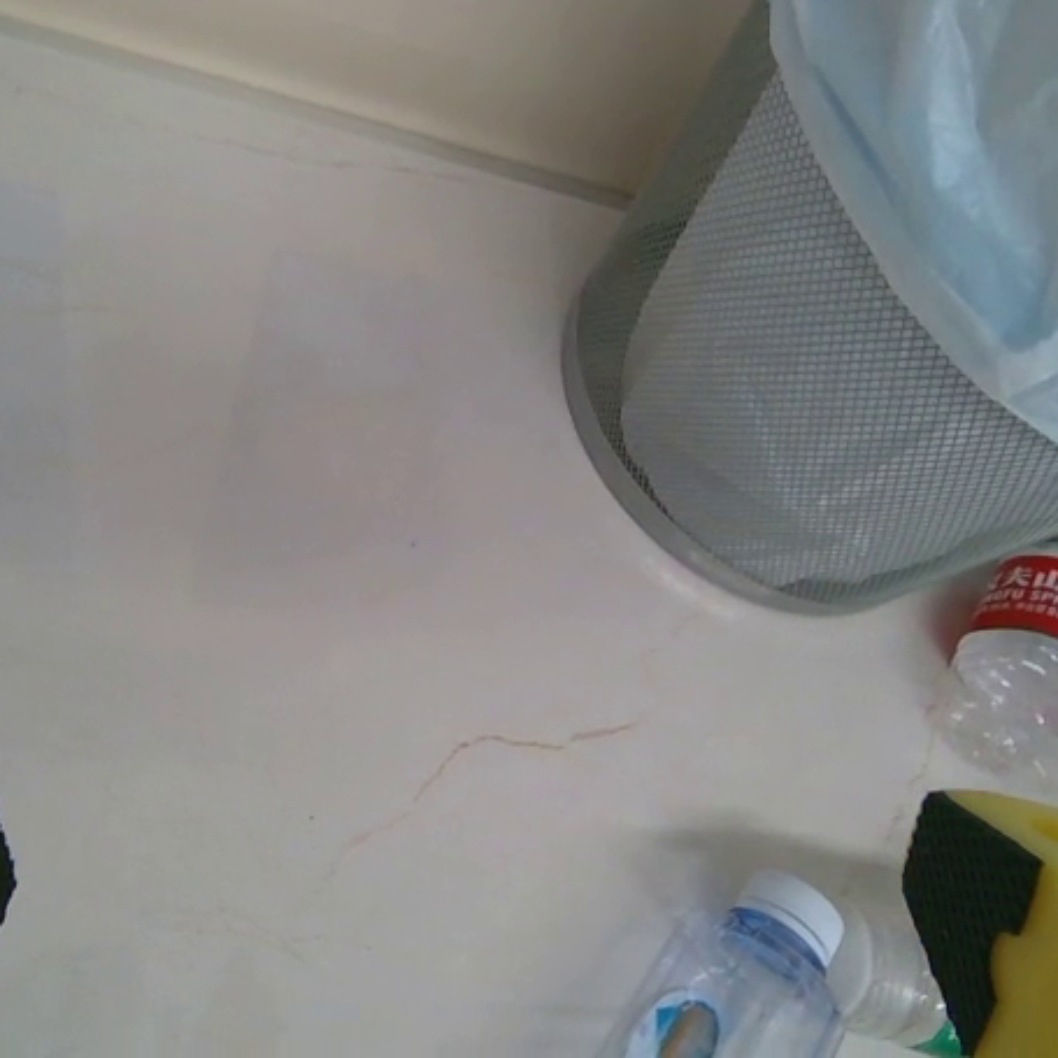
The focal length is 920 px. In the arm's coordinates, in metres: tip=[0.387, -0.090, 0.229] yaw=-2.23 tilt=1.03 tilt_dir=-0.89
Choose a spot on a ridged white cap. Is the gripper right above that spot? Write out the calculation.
Ridged white cap: at (784, 896)
Going straight down, the gripper lands at: (201, 970)
Error right in the picture ≈ 0.177 m
Error up in the picture ≈ 0.021 m
Picture right, in the arm's axes = (cos(yaw), sin(yaw)) = (cos(-2.23), sin(-2.23)) = (-0.612, -0.790)
Picture up, in the arm's axes = (-sin(yaw), cos(yaw)) = (0.790, -0.612)
Move = error right × picture right + error up × picture up = 0.177 × (-0.612, -0.790) + 0.021 × (0.790, -0.612) = (-0.092, -0.153) m
Goal = tip + move = (0.387, -0.090) + (-0.092, -0.153) = (0.295, -0.243) m
Length of the move = √((-0.092)² + (-0.153)²) = 0.179 m
Lined up (within 0.02 m)? 0.179 ≥ 0.02, so no
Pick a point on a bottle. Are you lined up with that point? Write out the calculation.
Bottle: at (1047, 663)
Going straight down, the gripper lands at: (201, 970)
Error right in the picture ≈ 0.314 m
Error up in the picture ≈ 0.109 m
Picture right, in the arm's axes = (cos(yaw), sin(yaw)) = (cos(-2.23), sin(-2.23)) = (-0.612, -0.790)
Picture up, in the arm's axes = (-sin(yaw), cos(yaw)) = (0.790, -0.612)
Move = error right × picture right + error up × picture up = 0.314 × (-0.612, -0.790) + 0.109 × (0.790, -0.612) = (-0.106, -0.315) m
Goal = tip + move = (0.387, -0.090) + (-0.106, -0.315) = (0.281, -0.405) m
Length of the move = √((-0.106)² + (-0.315)²) = 0.332 m
Lined up (within 0.02 m)? 0.332 ≥ 0.02, so no
